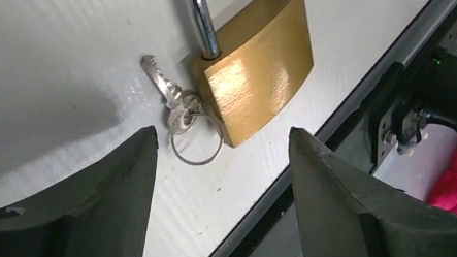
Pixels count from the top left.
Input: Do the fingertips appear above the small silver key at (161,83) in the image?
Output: no
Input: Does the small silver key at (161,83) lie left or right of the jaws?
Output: left
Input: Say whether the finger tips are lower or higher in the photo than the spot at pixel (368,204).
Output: higher
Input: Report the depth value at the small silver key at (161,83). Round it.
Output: 0.16 m
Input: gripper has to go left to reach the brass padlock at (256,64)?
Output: no
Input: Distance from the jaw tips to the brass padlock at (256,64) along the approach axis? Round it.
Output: 0.04 m
